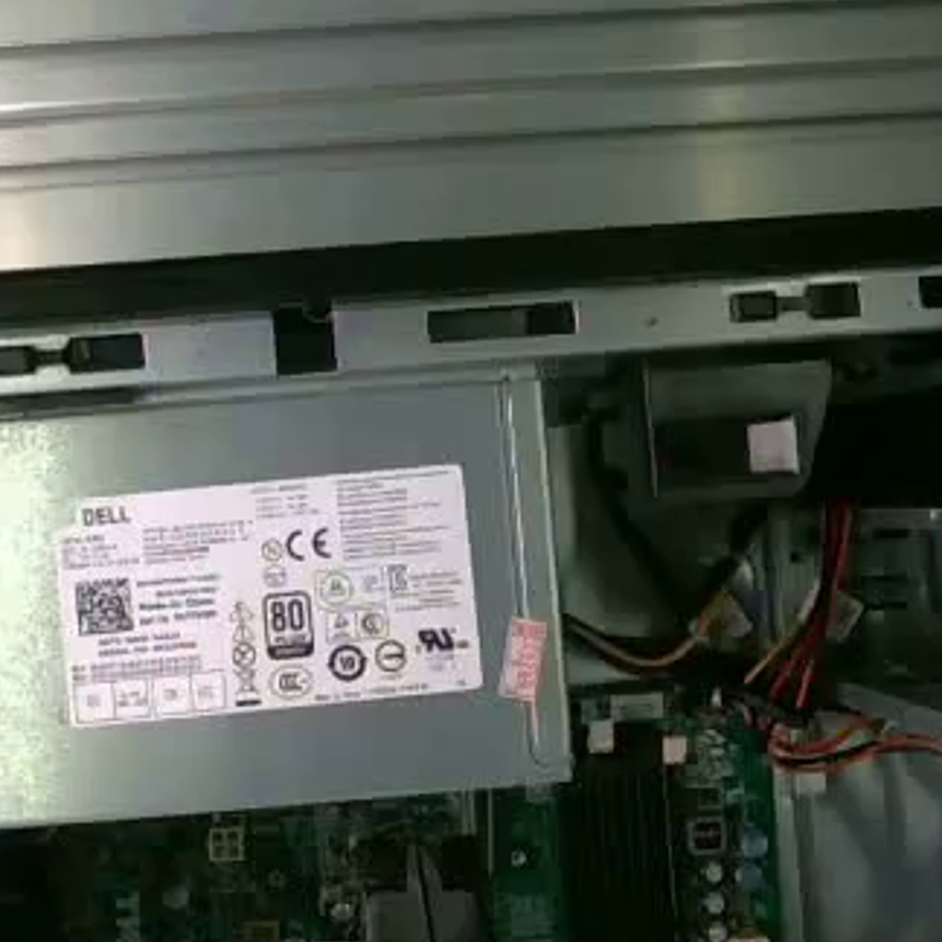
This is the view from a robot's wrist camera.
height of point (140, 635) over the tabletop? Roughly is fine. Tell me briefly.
It's 0.15 metres up.
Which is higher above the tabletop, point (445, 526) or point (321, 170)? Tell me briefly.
Point (445, 526) is higher.
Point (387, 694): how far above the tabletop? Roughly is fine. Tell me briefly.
Its height is 0.15 metres.
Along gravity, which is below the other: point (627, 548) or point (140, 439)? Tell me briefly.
Point (627, 548) is lower.
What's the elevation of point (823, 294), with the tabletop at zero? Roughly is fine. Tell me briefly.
It's 0.16 metres up.
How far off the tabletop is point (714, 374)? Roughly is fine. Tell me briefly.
Its height is 0.15 metres.
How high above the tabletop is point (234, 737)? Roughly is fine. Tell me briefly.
It's 0.15 metres up.
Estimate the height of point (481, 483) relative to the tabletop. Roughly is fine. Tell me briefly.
Its height is 0.15 metres.
